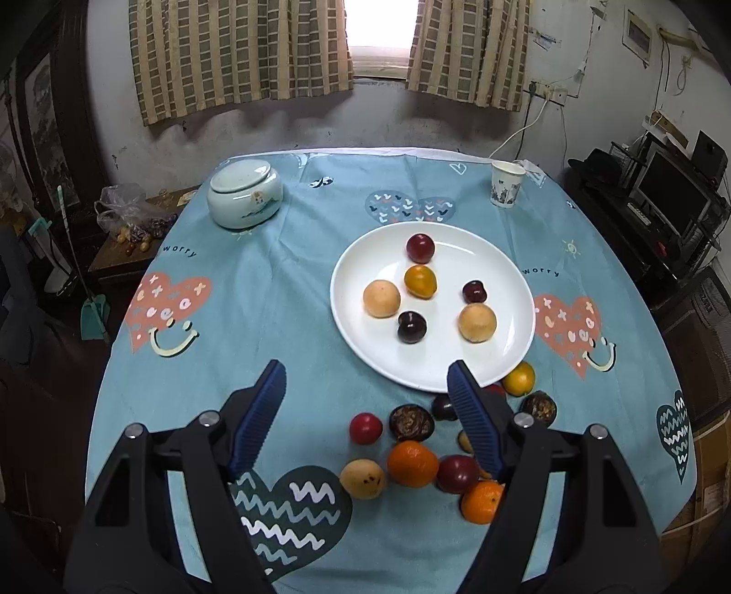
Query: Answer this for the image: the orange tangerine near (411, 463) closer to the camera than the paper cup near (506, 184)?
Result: yes
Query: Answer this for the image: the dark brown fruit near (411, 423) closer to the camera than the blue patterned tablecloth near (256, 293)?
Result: yes
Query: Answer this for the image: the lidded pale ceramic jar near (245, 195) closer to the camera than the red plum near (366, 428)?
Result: no
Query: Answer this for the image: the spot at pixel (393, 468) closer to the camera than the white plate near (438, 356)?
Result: yes
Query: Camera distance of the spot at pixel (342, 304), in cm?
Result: 31.7 centimeters, roughly.
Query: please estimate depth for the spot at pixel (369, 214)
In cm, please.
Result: Roughly 46.4 centimeters from the viewpoint.
